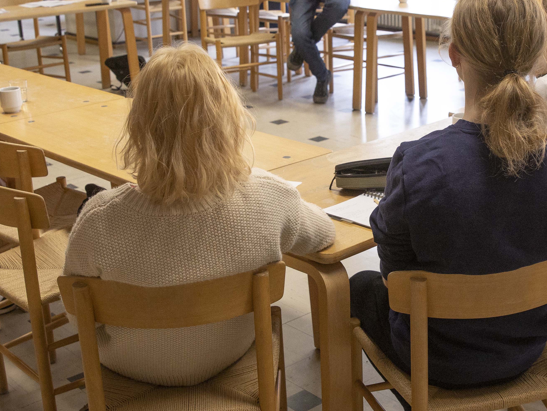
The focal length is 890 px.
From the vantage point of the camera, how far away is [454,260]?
6.05 ft

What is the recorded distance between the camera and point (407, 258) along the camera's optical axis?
193 cm

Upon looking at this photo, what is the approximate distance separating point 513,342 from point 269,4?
6.34m

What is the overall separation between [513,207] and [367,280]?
52 centimetres

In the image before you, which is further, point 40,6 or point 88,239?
point 40,6

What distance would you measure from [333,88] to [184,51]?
474 centimetres

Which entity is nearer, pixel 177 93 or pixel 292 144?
pixel 177 93

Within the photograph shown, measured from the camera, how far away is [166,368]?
208 centimetres

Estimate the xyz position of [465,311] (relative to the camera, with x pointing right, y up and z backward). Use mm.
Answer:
(386, -212, -1779)

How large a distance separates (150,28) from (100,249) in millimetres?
5568

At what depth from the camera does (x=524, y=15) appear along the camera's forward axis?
5.87 feet

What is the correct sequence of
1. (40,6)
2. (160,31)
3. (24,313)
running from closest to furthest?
(24,313) → (40,6) → (160,31)

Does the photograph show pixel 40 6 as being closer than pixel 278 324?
No

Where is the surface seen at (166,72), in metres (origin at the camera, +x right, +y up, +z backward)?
(-0.22, 0.27, -1.85)

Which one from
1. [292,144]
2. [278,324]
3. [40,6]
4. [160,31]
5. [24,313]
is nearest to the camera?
[278,324]

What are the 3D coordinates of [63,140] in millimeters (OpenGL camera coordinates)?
(-698, 221, -3088)

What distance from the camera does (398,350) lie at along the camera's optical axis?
80.2 inches

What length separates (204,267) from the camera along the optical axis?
1909 millimetres

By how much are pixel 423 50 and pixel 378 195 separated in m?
3.83

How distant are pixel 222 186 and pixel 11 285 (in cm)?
102

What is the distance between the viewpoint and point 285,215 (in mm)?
1972

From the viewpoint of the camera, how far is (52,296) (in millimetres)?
2512

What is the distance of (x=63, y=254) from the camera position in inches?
112
